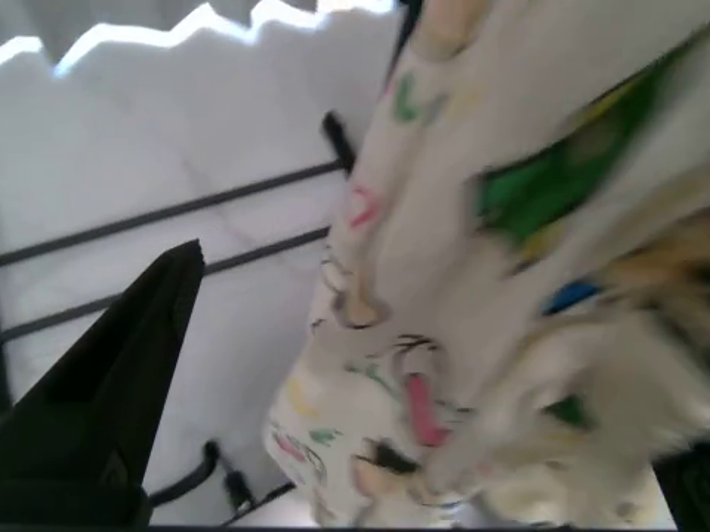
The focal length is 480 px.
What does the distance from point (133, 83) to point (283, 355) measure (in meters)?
0.70

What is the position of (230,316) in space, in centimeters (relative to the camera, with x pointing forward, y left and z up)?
(85.3, 22.2, -9.2)

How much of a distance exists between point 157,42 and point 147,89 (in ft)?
0.46

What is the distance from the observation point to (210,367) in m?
0.81

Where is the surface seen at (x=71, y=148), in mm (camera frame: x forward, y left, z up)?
(952, 569, 236)

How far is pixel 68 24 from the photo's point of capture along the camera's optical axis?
102.0 centimetres

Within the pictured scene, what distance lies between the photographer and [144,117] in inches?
39.84

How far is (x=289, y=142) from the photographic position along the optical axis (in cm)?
104.5

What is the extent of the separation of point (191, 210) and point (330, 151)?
324 mm

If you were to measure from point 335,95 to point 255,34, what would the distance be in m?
0.26

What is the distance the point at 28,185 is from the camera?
904 mm

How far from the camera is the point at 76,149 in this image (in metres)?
0.95

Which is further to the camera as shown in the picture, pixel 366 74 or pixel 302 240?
pixel 366 74

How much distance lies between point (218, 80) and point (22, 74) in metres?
0.41

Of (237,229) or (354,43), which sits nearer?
(237,229)

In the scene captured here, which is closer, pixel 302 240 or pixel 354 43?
pixel 302 240

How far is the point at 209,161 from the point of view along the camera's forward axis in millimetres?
992

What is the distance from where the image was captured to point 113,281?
0.85 meters

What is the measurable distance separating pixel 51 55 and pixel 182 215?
50.0 centimetres

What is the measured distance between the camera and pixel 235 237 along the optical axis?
92.6cm

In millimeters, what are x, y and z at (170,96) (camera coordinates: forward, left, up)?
(1048, 404, 372)
